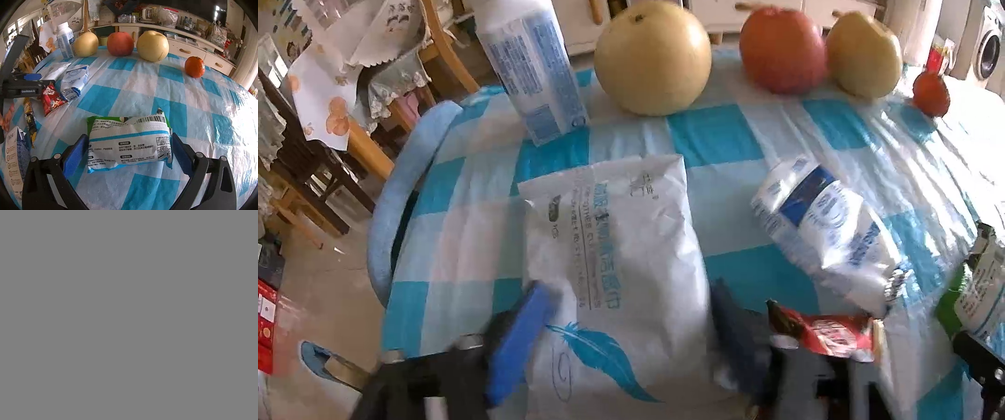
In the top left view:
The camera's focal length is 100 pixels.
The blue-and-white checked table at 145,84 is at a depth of 17 cm.
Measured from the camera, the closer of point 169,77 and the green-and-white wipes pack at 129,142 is the green-and-white wipes pack at 129,142.
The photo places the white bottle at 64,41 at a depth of 21 cm.
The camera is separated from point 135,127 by 9 cm.
